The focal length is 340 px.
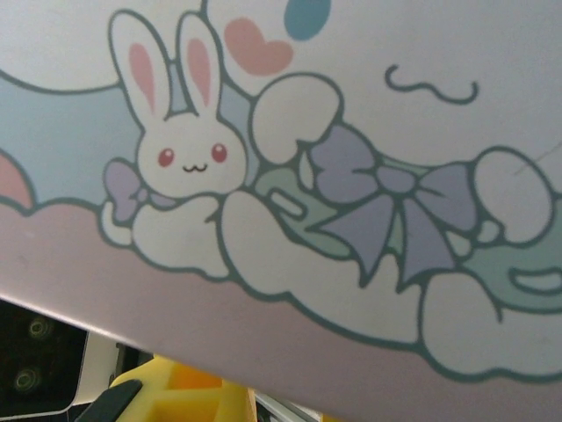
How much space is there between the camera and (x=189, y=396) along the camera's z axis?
5.9 cm

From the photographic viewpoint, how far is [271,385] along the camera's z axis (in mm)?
51

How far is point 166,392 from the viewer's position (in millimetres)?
60

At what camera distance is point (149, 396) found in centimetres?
5.9
